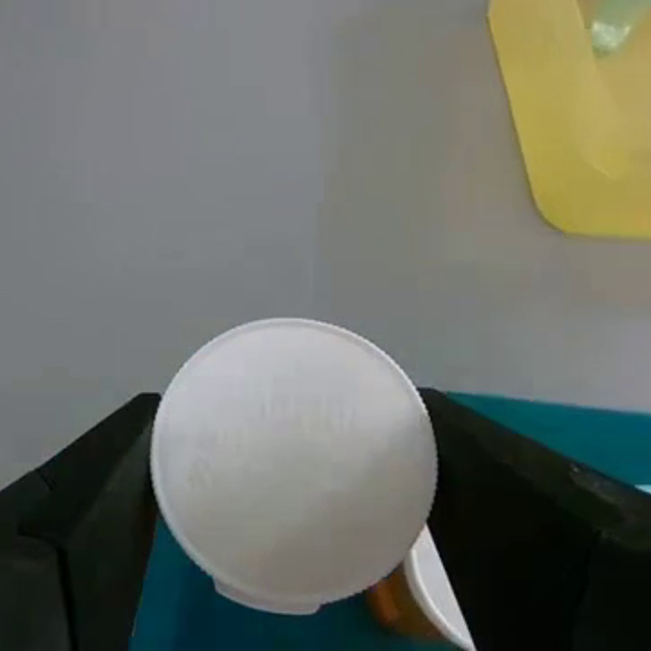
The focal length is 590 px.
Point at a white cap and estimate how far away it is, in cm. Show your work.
Pixel: (295, 460)
Edge pixels: (228, 331), (358, 592)
Size in the image = √((358 - 228)² + (592 - 331)²) = 292 px
Real size ≈ 4.5 cm
Depth = focal length × real size / size in the image = 590 × 4.5 / 292 = 9.1 cm
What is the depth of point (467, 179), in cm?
28.3
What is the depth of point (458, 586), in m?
0.088
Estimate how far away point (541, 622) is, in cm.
6.8
